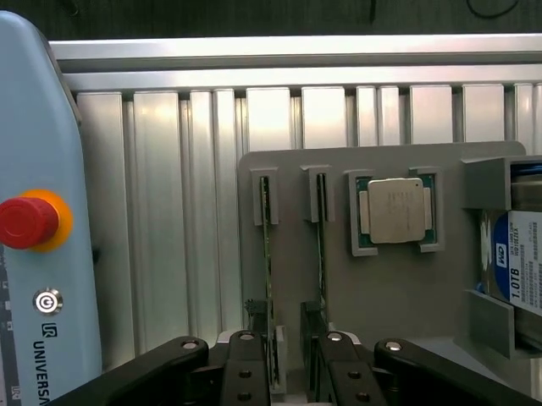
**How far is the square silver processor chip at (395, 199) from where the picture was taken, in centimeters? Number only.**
22.2

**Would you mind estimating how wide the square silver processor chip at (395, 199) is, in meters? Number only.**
0.038

